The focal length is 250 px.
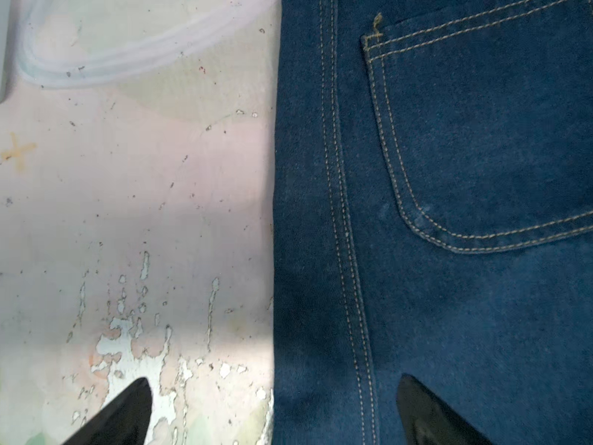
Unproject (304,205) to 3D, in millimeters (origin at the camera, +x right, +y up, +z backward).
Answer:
(4, 9, -146)

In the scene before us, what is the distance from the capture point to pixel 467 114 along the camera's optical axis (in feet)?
0.458

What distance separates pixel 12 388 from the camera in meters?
0.133

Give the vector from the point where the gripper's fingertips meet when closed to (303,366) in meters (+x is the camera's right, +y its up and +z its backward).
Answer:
(0.013, -0.022, -0.052)

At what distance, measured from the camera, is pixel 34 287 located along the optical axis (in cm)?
13.8

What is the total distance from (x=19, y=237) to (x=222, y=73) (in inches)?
6.20

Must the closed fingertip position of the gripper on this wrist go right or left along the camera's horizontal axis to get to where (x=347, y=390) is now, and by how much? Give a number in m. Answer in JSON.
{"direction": "right", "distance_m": 0.037}

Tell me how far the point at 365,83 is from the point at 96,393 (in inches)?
9.25

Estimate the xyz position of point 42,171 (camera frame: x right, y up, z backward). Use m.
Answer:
(-0.159, 0.030, -0.143)

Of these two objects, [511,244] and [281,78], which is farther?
[281,78]

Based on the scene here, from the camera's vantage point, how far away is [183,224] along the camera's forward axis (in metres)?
0.147

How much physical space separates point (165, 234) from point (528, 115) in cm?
20.3

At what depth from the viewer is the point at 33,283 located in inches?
5.44

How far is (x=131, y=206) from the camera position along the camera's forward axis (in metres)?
0.146

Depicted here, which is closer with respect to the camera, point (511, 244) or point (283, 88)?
point (511, 244)

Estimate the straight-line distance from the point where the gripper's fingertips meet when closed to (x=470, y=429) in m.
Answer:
0.060

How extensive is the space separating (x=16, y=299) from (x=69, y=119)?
110 mm

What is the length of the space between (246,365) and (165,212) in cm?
10.0

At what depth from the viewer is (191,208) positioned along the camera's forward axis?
0.486 feet

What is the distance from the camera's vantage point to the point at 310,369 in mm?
141

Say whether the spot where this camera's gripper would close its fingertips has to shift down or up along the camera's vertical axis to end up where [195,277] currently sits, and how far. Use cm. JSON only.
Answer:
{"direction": "up", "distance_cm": 2.5}

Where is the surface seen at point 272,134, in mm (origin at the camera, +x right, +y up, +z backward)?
(-15, 49, -153)

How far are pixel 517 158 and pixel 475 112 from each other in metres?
0.030

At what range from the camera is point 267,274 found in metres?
0.148
